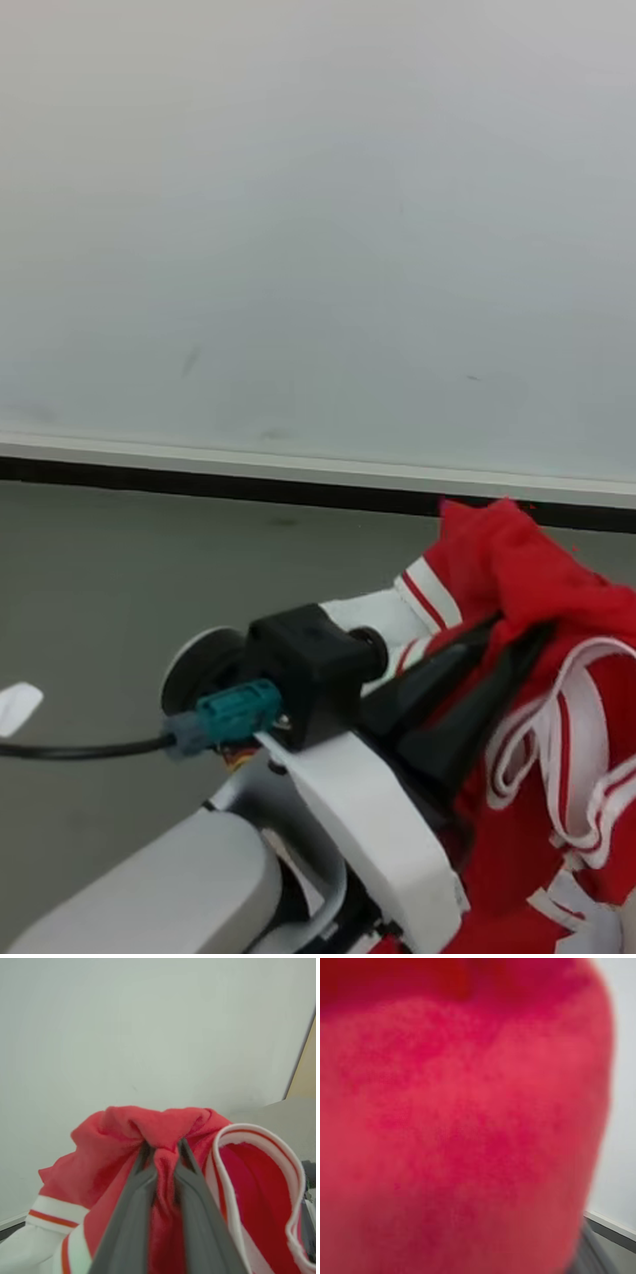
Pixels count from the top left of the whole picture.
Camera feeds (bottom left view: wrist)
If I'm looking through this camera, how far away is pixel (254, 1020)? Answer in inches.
Approximately 40.1 inches

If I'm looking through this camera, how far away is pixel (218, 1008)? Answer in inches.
Approximately 33.3 inches

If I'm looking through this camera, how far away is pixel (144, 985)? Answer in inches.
Approximately 24.6 inches

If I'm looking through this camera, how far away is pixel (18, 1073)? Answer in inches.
Approximately 20.0 inches

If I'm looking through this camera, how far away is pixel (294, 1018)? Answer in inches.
Approximately 44.0 inches

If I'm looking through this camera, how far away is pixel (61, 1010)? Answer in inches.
Approximately 20.5 inches

